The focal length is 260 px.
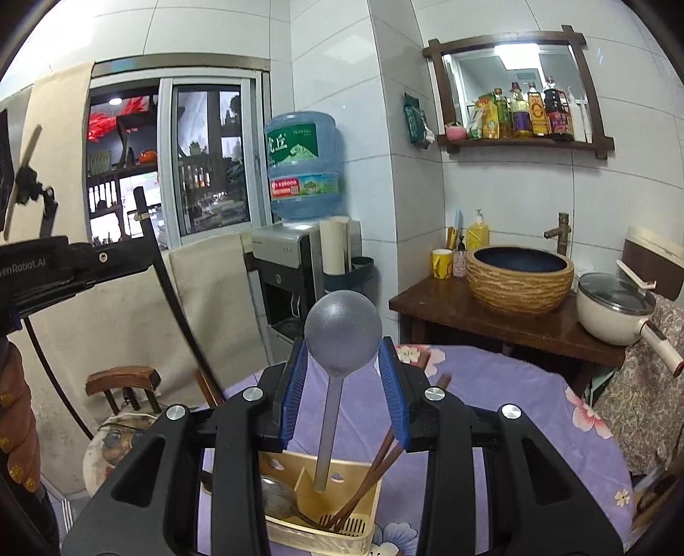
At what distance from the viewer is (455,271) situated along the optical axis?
1011mm

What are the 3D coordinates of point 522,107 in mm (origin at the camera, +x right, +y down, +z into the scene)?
(669, -623, 650)

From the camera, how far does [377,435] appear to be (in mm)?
360

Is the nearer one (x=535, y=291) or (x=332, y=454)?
(x=332, y=454)

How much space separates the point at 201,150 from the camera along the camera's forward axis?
887mm

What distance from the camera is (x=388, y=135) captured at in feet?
2.532

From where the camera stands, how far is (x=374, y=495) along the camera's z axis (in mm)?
148

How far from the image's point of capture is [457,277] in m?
1.008

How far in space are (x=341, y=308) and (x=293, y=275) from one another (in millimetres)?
751

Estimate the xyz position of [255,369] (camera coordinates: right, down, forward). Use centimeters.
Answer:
(-39.9, 43.5, 112.6)

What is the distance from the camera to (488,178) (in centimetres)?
92.4

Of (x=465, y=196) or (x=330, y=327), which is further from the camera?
(x=465, y=196)

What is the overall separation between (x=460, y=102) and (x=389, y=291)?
0.892 meters

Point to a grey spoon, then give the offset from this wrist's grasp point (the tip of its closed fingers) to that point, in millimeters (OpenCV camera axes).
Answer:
(342,334), offset (-1, -10, -11)

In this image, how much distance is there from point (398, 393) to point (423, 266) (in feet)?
3.281

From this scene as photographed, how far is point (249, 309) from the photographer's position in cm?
106.6

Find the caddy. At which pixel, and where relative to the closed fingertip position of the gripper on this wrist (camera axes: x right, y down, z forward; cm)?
(350, 489), offset (0.7, 16.5, 5.8)

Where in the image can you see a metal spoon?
(278,501)

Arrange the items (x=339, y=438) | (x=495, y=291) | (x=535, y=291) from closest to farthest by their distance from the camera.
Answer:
(x=339, y=438)
(x=535, y=291)
(x=495, y=291)

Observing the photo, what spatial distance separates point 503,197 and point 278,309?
104.8 centimetres

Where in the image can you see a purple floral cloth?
(523, 381)
